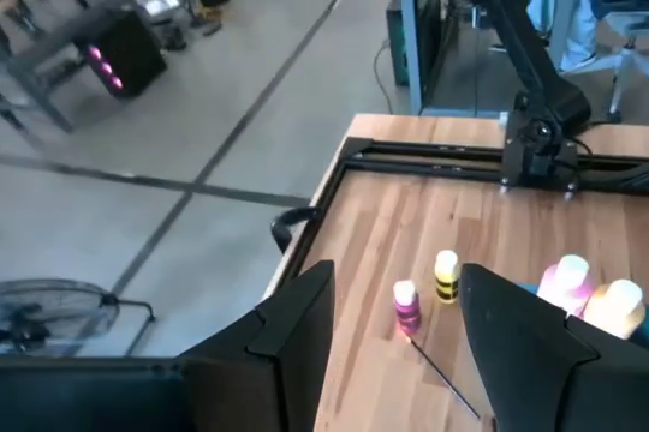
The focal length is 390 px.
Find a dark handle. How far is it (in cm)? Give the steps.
Position in the image: (298, 215)
Edges: (275, 240), (305, 207)
Size in pixels = sqrt((305 - 275)^2 + (240 - 207)^2) = 45 px
Physical size: about 8.5 cm
Depth = focal length * physical size / size in pixels = 390 * 8.5 / 45 = 73.7 cm
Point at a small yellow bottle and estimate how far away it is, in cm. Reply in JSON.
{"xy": [446, 268], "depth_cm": 51.6}
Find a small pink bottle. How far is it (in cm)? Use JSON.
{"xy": [566, 288], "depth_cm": 41.0}
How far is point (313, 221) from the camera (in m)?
0.706
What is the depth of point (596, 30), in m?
1.965
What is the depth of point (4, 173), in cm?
257.1
